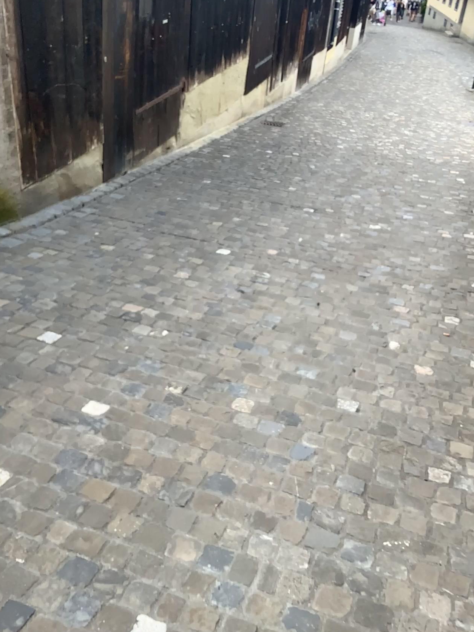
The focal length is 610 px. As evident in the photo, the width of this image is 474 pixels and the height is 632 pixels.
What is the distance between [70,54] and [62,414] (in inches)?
128

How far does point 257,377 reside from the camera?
2.80m

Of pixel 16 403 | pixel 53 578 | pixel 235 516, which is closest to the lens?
pixel 53 578

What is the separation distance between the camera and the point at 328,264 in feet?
14.2

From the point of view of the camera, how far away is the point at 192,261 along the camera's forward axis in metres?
4.11

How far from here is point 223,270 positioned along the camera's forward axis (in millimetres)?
4031

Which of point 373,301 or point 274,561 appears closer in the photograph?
point 274,561

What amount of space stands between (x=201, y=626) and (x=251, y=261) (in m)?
2.88

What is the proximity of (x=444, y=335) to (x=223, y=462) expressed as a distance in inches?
68.1

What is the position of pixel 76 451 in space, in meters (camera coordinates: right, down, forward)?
(-0.58, 0.49, 2.19)

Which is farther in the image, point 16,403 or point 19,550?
point 16,403

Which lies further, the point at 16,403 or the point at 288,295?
the point at 288,295

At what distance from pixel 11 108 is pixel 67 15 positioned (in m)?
0.94

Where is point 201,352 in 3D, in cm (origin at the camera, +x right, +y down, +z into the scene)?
(-18, 18, 297)

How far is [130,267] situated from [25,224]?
111 centimetres

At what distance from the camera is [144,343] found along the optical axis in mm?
2988

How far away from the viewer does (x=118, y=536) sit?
6.07 ft

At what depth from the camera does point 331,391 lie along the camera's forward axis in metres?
2.76

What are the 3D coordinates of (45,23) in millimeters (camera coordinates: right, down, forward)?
(-1334, -2032, 4150)

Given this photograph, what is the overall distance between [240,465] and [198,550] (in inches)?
17.3

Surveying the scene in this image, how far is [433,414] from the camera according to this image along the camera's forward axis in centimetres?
265

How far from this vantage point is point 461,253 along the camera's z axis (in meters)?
4.68

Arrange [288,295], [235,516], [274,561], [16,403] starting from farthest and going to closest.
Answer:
[288,295] → [16,403] → [235,516] → [274,561]
